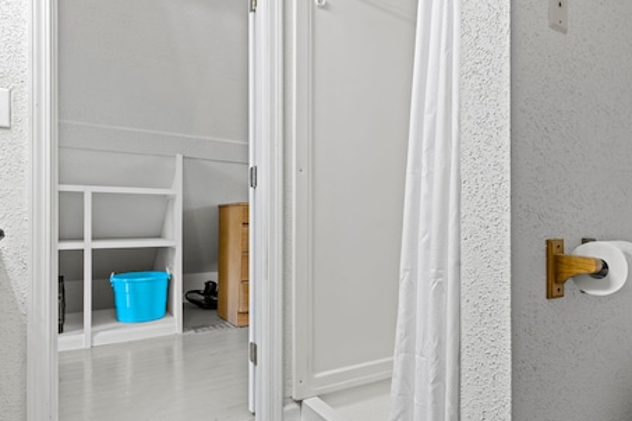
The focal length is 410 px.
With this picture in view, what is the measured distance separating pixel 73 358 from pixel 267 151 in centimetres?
179

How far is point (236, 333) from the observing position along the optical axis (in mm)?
2849

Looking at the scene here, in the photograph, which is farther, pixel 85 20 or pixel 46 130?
pixel 85 20

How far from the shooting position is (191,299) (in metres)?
3.73

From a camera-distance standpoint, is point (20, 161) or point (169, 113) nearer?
point (20, 161)

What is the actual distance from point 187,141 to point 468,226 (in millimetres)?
2540

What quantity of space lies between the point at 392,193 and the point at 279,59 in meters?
0.76

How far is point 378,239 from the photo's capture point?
185cm

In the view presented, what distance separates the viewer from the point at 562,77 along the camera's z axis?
796 mm

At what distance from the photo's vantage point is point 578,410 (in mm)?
812

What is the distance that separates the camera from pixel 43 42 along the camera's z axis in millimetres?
1212

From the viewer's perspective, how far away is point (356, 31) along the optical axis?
1.82 metres

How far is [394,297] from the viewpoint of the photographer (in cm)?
187

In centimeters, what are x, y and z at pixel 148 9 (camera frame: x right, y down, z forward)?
(-93, -111, 235)

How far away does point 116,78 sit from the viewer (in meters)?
2.53

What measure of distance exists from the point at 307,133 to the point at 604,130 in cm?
103

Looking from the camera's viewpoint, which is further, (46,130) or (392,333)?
(392,333)

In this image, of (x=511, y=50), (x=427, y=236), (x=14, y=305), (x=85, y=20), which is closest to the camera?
(x=511, y=50)

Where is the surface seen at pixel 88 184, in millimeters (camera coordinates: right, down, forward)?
(-1529, -167, 2802)

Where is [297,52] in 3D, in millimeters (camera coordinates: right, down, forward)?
(-69, -622, 1652)

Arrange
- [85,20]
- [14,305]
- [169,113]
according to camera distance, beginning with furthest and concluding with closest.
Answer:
1. [169,113]
2. [85,20]
3. [14,305]

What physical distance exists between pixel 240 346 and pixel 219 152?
56.5 inches

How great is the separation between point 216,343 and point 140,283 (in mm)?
733
